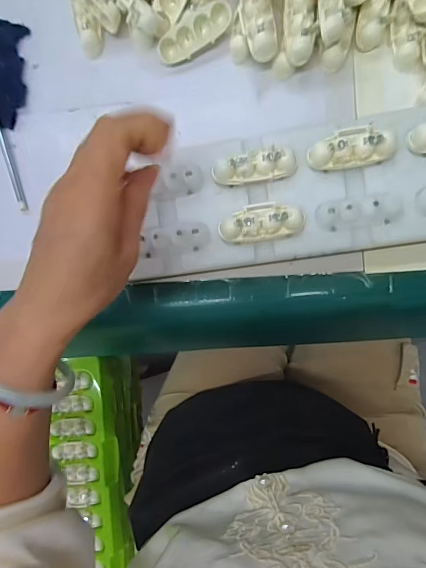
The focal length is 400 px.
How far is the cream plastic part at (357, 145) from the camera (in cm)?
29.9
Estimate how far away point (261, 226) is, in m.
0.299
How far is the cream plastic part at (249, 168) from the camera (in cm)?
30.8
